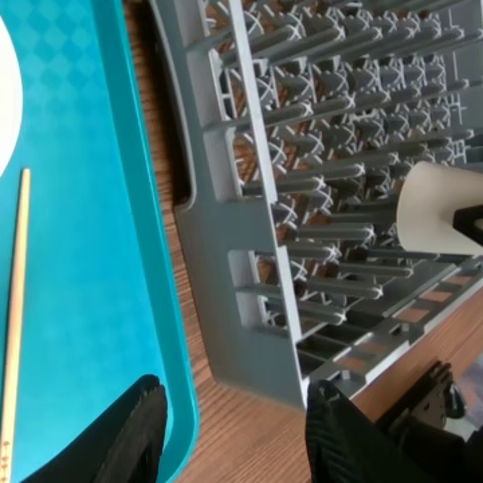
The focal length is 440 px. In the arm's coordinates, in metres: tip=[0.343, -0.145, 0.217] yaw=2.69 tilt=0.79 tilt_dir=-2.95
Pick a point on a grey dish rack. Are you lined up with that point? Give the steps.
Grey dish rack: pixel (365, 101)
Where the gripper would land if lowered vertically: (8, 291)
Gap right in the picture ≈ 0.332 m
Gap up in the picture ≈ 0.179 m
Picture right, in the arm's axes = (cos(yaw), sin(yaw)) = (cos(2.69), sin(2.69)) = (-0.900, 0.436)
Picture up, in the arm's axes = (-sin(yaw), cos(yaw)) = (-0.436, -0.900)
Move = gap right × picture right + gap up × picture up = 0.332 × (-0.900, 0.436) + 0.179 × (-0.436, -0.900) = (-0.377, -0.016) m
Goal = tip + move = (0.343, -0.145) + (-0.377, -0.016) = (-0.034, -0.161) m
Length of the move = √((-0.377)² + (-0.016)²) = 0.377 m
Lined up (within 0.02 m)? 0.377 ≥ 0.02, so no
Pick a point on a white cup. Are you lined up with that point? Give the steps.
White cup: pixel (443, 188)
Where the gripper would land if lowered vertically: (8, 291)
Gap right in the picture ≈ 0.287 m
Gap up in the picture ≈ 0.076 m
Picture right, in the arm's axes = (cos(yaw), sin(yaw)) = (cos(2.69), sin(2.69)) = (-0.900, 0.436)
Picture up, in the arm's axes = (-sin(yaw), cos(yaw)) = (-0.436, -0.900)
Move = gap right × picture right + gap up × picture up = 0.287 × (-0.900, 0.436) + 0.076 × (-0.436, -0.900) = (-0.291, 0.057) m
Goal = tip + move = (0.343, -0.145) + (-0.291, 0.057) = (0.052, -0.088) m
Length of the move = √((-0.291)² + 0.057²) = 0.297 m
Lined up (within 0.02 m)? 0.297 ≥ 0.02, so no
